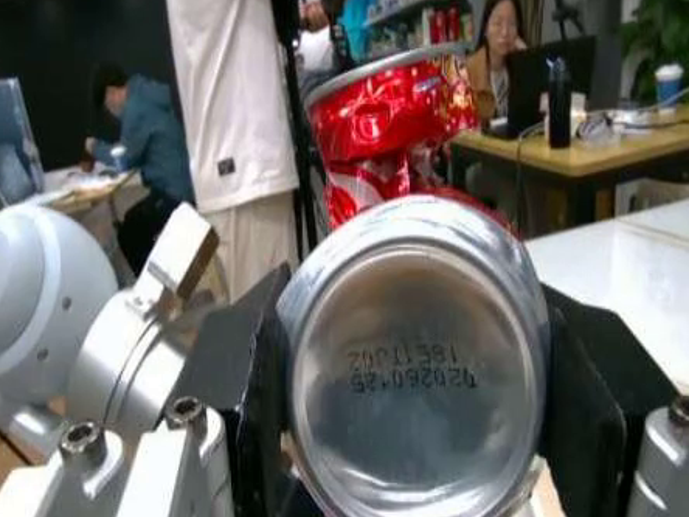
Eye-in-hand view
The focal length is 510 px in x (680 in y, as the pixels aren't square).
Question: So how far away from us is the spot at (x=412, y=219) in this picture?
Answer: 10.7 cm

Question: So how far away from us is the spot at (x=578, y=491) in this picture?
Answer: 9.5 cm

Question: So how far away from us is the spot at (x=413, y=506) in this picture?
Answer: 10.9 cm

Question: So how far away from us is the spot at (x=668, y=27) in this picture?
Answer: 243.8 cm

Question: So how far away from us is the spot at (x=643, y=256) in this picture?
Answer: 82.5 cm

Question: So how far away from us is the spot at (x=581, y=154) in this picture?
Answer: 156.1 cm

